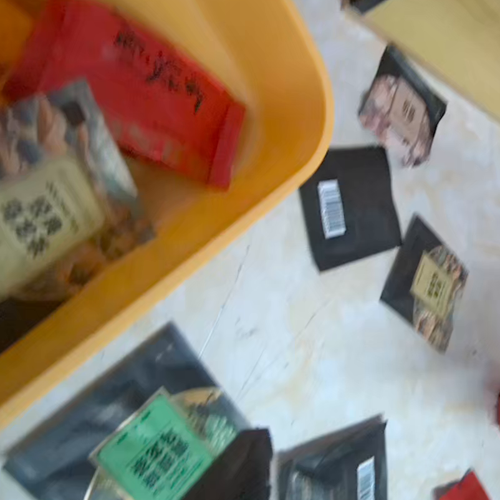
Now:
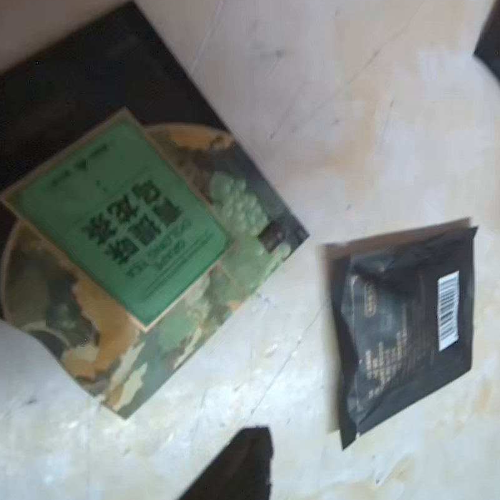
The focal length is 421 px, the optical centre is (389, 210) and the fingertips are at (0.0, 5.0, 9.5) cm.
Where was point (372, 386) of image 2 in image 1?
out of view
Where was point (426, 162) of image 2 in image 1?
[348, 379]
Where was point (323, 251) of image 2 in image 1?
[275, 457]
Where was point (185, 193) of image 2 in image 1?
[190, 434]
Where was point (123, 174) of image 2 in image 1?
[156, 428]
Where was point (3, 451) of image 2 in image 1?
out of view
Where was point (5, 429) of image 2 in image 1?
out of view
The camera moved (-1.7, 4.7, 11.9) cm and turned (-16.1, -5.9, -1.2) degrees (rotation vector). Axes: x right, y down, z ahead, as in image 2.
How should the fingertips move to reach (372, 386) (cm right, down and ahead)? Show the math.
Match in image 1: out of view, so can't triangulate
Depth by eye ≈ 19.5 cm
Right of the camera ≈ -0.8 cm
Down from the camera ≈ 7.6 cm
From the fingertips = (right, down, depth) - fingertips = (-0.8, 7.6, 19.5) - (0.0, 5.0, 9.5) = (-0.8, 2.6, 10.0) cm
Between the fingers? no
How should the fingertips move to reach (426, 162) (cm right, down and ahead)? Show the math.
Match in image 1: (348, 379)
Lens distortion: small, but non-square pixels can throw off triangulation
Depth by eye ≈ 20.2 cm
Right of the camera = (x - centre x) × depth / focal length = (426 - 389) × 20.2 / 421 = 1.8 cm
Down from the camera = (y - centre y) × depth / focal length = (162 - 210) × 20.2 / 421 = -2.3 cm
From the fingertips = (right, down, depth) - fingertips = (1.8, -2.3, 20.2) - (0.0, 5.0, 9.5) = (1.8, -7.3, 10.7) cm
Between the fingers? no
